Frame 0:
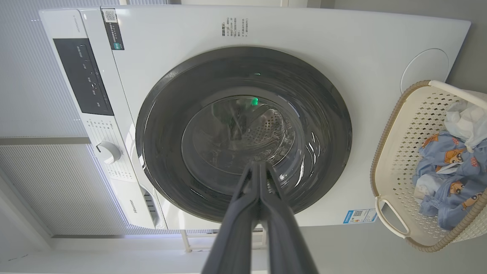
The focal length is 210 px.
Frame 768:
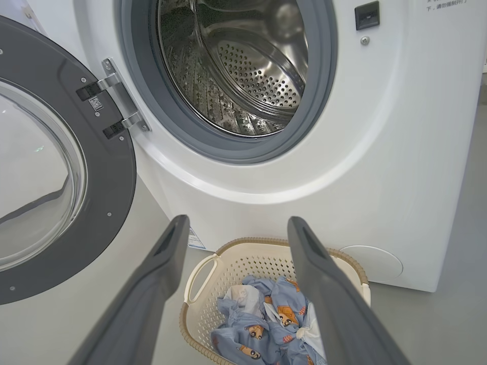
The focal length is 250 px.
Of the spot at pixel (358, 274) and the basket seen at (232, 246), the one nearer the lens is the spot at pixel (358, 274).
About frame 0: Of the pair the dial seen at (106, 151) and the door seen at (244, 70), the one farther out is the dial.
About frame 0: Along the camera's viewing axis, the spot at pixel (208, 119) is 46.8 centimetres out.
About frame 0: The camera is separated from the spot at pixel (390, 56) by 36.9 centimetres.
